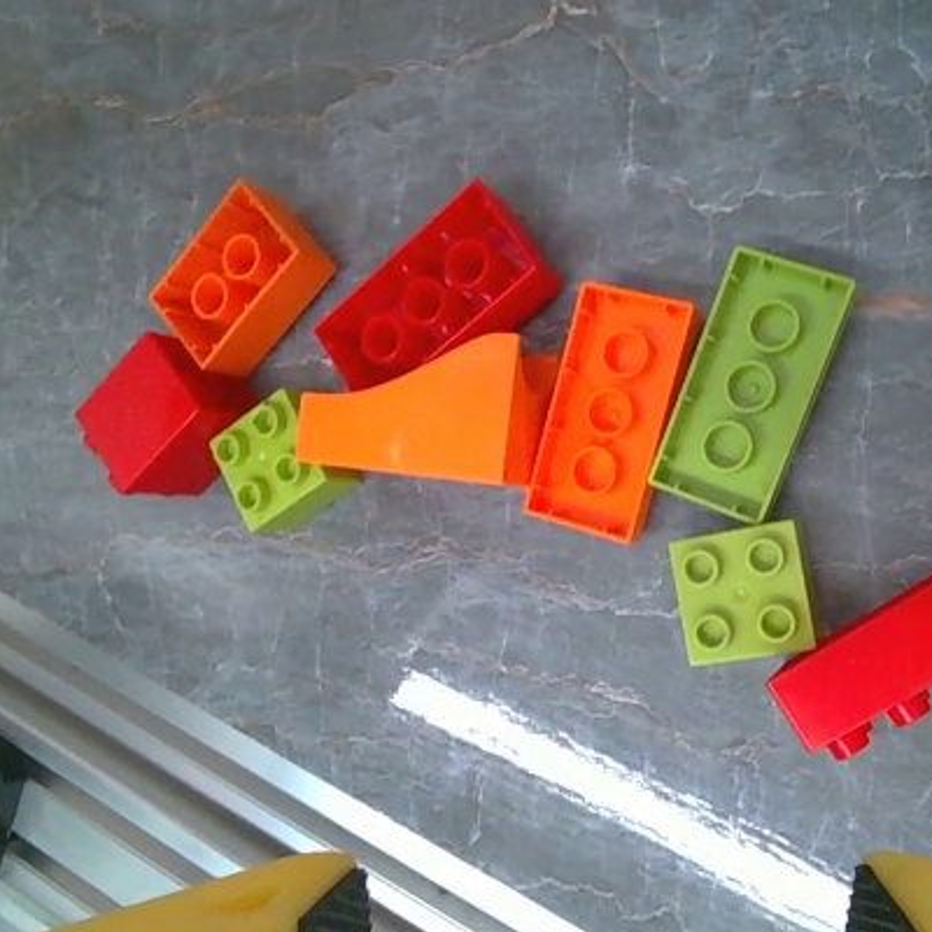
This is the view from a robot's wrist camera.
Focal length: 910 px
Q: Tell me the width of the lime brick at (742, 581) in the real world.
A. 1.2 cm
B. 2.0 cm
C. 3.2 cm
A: C
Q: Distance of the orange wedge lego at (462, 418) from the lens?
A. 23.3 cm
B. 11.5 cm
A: A
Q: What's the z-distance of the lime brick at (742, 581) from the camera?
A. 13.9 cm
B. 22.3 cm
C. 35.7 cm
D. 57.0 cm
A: B
